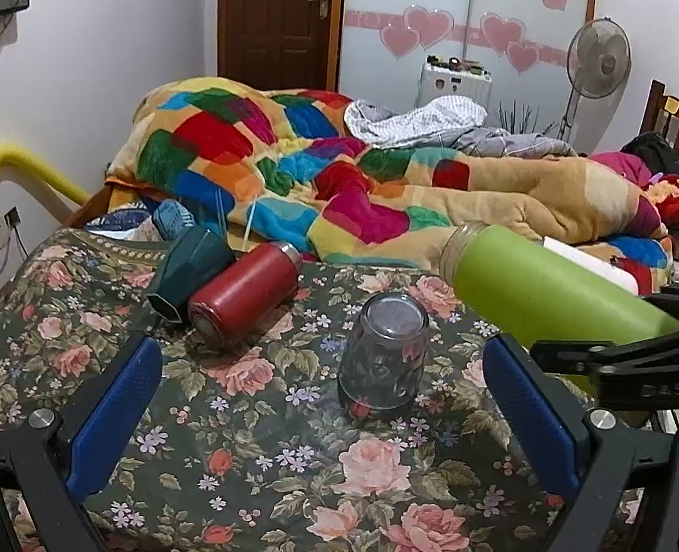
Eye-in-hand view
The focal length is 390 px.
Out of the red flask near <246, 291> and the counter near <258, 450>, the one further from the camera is the red flask.
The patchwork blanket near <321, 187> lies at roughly 78.1 cm from the camera.
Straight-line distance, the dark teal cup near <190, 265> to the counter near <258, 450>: 18.3 cm.
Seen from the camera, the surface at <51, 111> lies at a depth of 105.5 cm.
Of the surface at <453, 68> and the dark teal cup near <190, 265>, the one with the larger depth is the surface at <453, 68>.
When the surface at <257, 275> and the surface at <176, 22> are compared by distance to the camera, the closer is the surface at <257, 275>.
